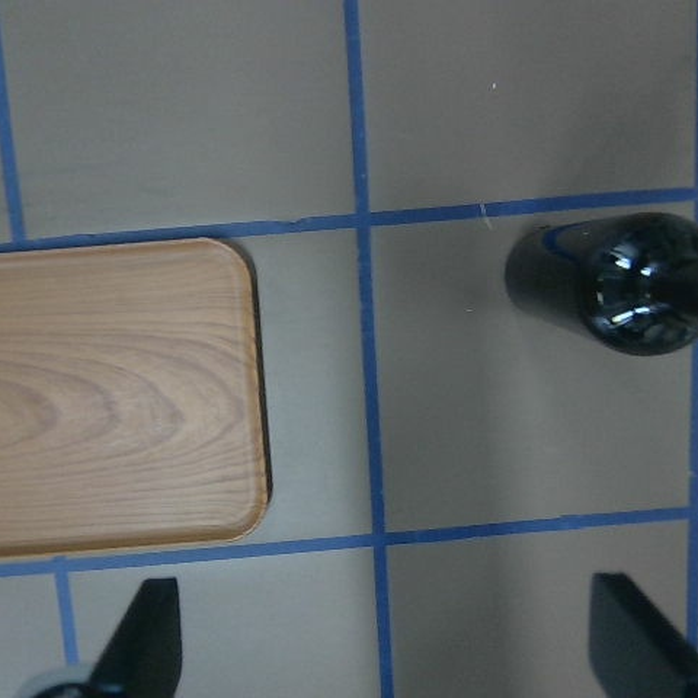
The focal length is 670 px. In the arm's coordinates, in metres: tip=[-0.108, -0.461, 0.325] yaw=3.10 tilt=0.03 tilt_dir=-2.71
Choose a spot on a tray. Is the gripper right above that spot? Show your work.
Tray: at (60, 400)
Going straight down, the gripper lands at: (336, 383)
Gap right in the picture ~ -0.204 m
Gap up in the picture ~ -0.006 m
Picture right, in the arm's axes = (cos(yaw), sin(yaw)) = (cos(3.10), sin(3.10)) = (-0.999, 0.042)
Picture up, in the arm's axes = (-sin(yaw), cos(yaw)) = (-0.042, -0.999)
Move = gap right * picture right + gap up * picture up = -0.204 * (-0.999, 0.042) + (-0.006) * (-0.042, -0.999) = (0.204, -0.003) m
Target = tip + move = (-0.108, -0.461) + (0.204, -0.003) = (0.096, -0.464) m
Length of the move = sqrt(0.204**2 + (-0.003)**2) = 0.204 m
Lined up (within 0.02 m)? 0.204 >= 0.02, so no
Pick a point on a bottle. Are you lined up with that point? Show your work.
Bottle: at (642, 282)
Going straight down, the gripper lands at: (336, 383)
Gap right in the picture ~ 0.141 m
Gap up in the picture ~ 0.070 m
Picture right, in the arm's axes = (cos(yaw), sin(yaw)) = (cos(3.10), sin(3.10)) = (-0.999, 0.042)
Picture up, in the arm's axes = (-sin(yaw), cos(yaw)) = (-0.042, -0.999)
Move = gap right * picture right + gap up * picture up = 0.141 * (-0.999, 0.042) + 0.070 * (-0.042, -0.999) = (-0.144, -0.064) m
Target = tip + move = (-0.108, -0.461) + (-0.144, -0.064) = (-0.252, -0.525) m
Length of the move = sqrt((-0.144)**2 + (-0.064)**2) = 0.158 m
Lined up (within 0.02 m)? 0.158 >= 0.02, so no
